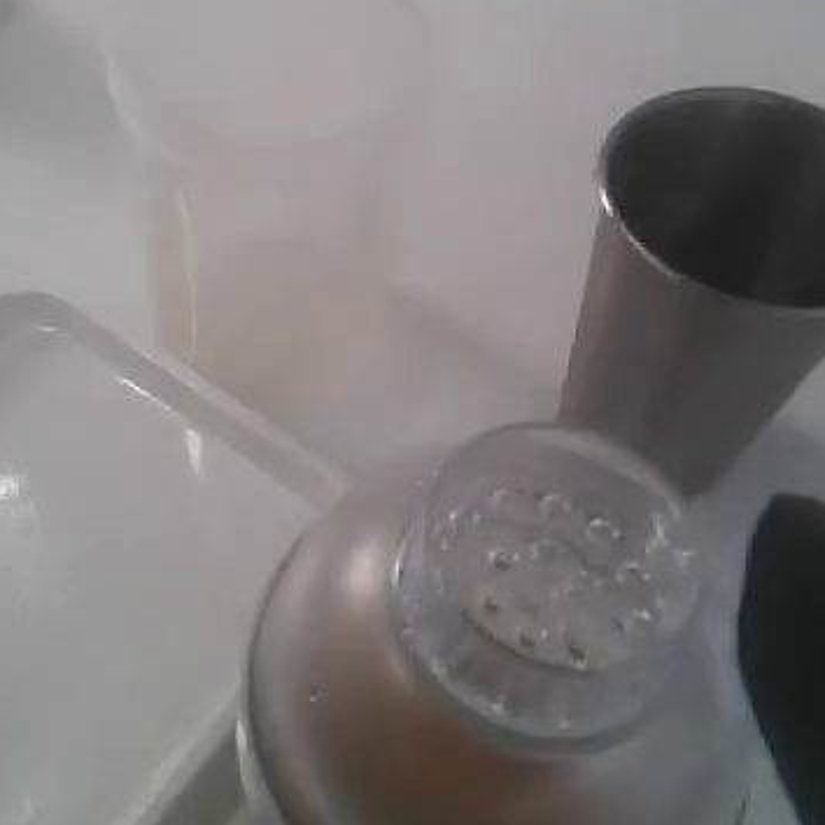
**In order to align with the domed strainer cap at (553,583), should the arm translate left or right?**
Looks like right.

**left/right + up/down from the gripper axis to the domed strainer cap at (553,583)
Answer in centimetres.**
Shift 4.1 centimetres right and 2.6 centimetres down.

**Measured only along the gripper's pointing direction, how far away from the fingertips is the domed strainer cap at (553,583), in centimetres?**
4.4 centimetres forward.

